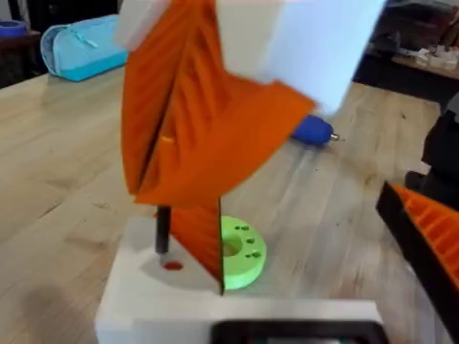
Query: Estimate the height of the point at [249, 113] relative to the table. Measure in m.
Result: Roughly 0.247 metres
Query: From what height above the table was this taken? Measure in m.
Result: Roughly 0.281 metres
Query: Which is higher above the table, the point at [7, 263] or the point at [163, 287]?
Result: The point at [163, 287]
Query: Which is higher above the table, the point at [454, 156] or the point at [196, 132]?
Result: The point at [196, 132]
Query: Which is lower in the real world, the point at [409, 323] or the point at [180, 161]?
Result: The point at [409, 323]
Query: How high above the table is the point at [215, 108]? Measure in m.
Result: Roughly 0.245 metres
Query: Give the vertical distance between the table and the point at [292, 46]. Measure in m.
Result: Roughly 0.263 metres
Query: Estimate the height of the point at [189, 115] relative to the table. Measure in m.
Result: Roughly 0.239 metres
